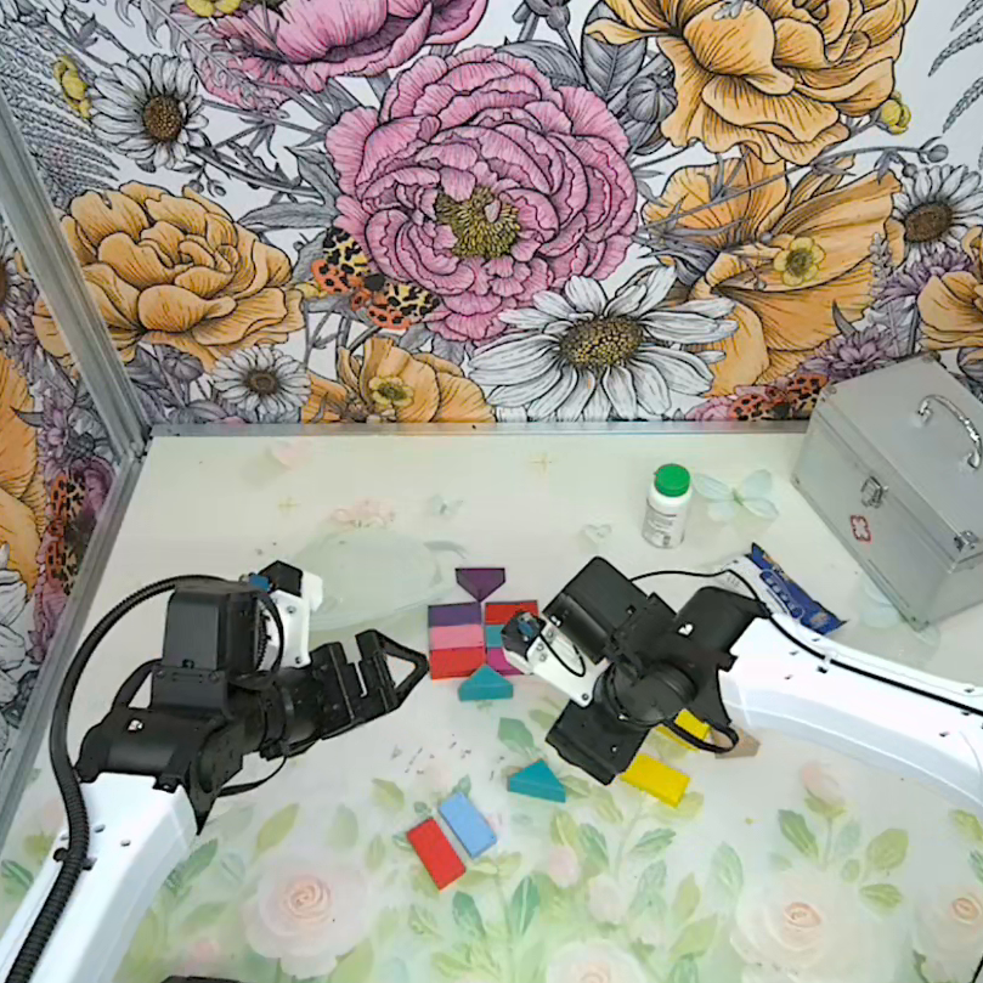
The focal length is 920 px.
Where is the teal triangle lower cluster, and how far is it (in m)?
(484, 684), 0.975 m
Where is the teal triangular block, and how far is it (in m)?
(537, 779), 0.911 m
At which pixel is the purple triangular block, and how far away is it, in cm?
(479, 581), 107.1 cm
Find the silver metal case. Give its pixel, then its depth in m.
(891, 463), 0.993 m
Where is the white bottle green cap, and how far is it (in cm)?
(662, 520), 107.7 cm
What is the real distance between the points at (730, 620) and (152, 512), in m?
0.829
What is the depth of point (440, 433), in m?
1.283
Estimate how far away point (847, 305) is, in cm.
113.4
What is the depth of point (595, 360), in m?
1.197
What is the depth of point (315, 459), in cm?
122.3
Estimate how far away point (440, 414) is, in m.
1.273
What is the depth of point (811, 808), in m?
0.906
